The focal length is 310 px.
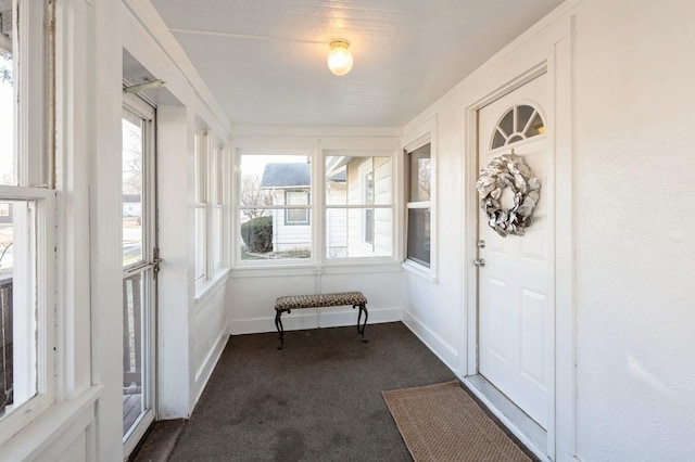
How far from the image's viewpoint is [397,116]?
3.23m

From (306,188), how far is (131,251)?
6.95 ft

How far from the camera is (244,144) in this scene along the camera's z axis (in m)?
3.41

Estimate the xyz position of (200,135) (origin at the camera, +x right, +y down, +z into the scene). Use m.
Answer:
(-1.25, -0.81, 2.61)

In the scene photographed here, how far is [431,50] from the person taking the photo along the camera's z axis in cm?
191

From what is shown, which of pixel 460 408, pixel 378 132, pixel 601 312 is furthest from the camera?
pixel 378 132

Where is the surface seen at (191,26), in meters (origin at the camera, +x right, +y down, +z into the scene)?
(-0.83, -1.10, 1.65)

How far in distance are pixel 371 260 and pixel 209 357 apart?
1993 millimetres

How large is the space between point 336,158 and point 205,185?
5.07 ft

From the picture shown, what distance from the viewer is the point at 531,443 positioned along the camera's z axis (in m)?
1.74

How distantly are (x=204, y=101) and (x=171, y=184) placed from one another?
0.85 m

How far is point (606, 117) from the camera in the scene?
1314mm

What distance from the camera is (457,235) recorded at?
2510 mm

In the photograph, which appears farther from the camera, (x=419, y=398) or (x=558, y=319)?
(x=419, y=398)

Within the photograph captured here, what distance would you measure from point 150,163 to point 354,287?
2.44m

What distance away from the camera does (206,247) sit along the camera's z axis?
2.72 meters

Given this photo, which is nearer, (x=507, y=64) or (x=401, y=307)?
(x=507, y=64)

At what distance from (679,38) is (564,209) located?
2.37ft

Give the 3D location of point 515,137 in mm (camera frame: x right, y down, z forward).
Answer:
(1103, -617, 2025)

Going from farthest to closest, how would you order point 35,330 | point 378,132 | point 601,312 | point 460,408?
1. point 378,132
2. point 460,408
3. point 601,312
4. point 35,330

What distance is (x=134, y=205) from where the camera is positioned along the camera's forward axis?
1.74 m

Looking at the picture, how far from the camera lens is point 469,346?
2449mm

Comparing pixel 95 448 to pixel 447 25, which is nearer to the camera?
pixel 95 448
